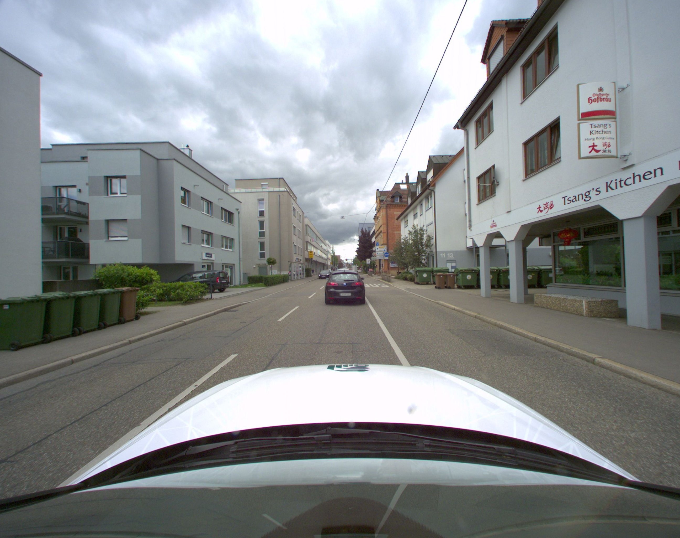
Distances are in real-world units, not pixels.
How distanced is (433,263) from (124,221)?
2378 cm

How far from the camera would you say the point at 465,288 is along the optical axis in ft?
57.7

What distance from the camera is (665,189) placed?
5.16 meters

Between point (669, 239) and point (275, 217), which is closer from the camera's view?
point (669, 239)

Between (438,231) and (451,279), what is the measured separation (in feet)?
19.8

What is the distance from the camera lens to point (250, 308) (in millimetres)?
10707

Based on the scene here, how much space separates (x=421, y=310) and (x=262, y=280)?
75.7ft

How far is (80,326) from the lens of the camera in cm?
636

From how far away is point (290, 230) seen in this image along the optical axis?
115 feet

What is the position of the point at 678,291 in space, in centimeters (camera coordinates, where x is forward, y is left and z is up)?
(700, -918, -66)

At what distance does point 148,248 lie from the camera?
16796 millimetres

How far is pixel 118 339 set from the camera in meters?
6.00

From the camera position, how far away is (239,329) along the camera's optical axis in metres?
6.84

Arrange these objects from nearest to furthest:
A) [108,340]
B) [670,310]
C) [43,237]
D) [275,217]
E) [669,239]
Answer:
1. [108,340]
2. [670,310]
3. [43,237]
4. [669,239]
5. [275,217]

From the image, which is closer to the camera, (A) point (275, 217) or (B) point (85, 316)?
(B) point (85, 316)

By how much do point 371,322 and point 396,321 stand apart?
0.73 m

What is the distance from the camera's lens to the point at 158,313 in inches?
371

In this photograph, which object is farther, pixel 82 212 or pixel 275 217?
pixel 275 217

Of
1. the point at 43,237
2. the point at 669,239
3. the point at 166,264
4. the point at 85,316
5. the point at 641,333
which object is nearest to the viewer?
the point at 641,333

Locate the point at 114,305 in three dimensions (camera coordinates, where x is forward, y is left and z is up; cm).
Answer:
(731, 660, -108)

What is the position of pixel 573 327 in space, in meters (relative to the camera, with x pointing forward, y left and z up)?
(5.73, -5.16, -1.34)

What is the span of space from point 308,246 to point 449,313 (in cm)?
5437

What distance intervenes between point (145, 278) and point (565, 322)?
56.6ft
